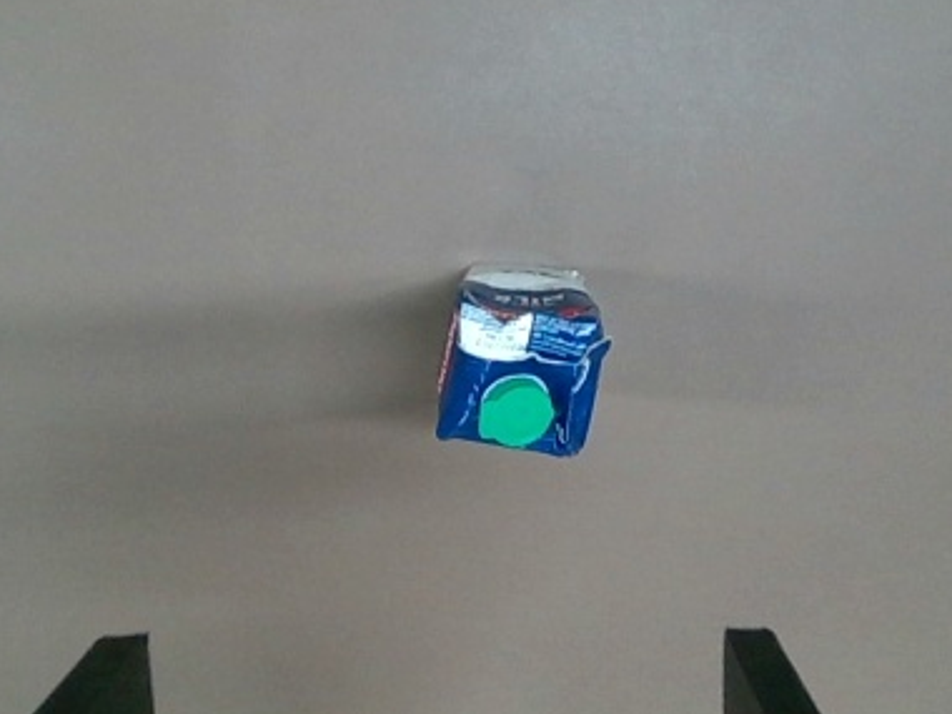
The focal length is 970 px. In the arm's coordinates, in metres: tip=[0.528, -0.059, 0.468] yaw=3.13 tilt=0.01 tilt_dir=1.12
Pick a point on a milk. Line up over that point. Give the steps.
Milk: at (524, 364)
Spot straight below the gripper: (474, 353)
Error right in the picture: about 0.022 m
Error up in the picture: about -0.006 m
Picture right, in the arm's axes = (cos(yaw), sin(yaw)) = (cos(3.13), sin(3.13)) = (-1.000, 0.012)
Picture up, in the arm's axes = (-sin(yaw), cos(yaw)) = (-0.012, -1.000)
Move = error right * picture right + error up * picture up = 0.022 * (-1.000, 0.012) + (-0.006) * (-0.012, -1.000) = (-0.022, 0.006) m
New position = tip + move = (0.528, -0.059) + (-0.022, 0.006) = (0.506, -0.053) m
Distance to move = sqrt((-0.022)^2 + 0.006^2) = 0.023 m
Already lined up (within 0.02 m)? 0.023 >= 0.02, so no
